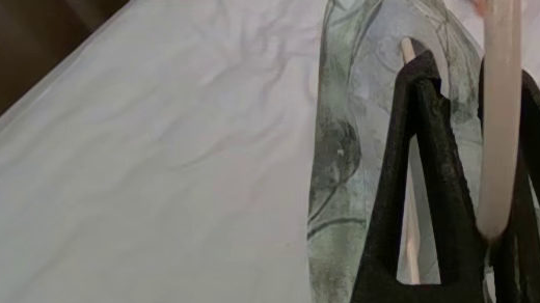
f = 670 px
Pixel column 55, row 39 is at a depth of 1739 millimeters.
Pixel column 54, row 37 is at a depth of 1736 millimeters.
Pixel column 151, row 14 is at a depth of 831 millimeters.
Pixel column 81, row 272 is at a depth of 647 millimeters.
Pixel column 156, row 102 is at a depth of 743 millimeters.
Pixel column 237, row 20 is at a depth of 782 millimeters.
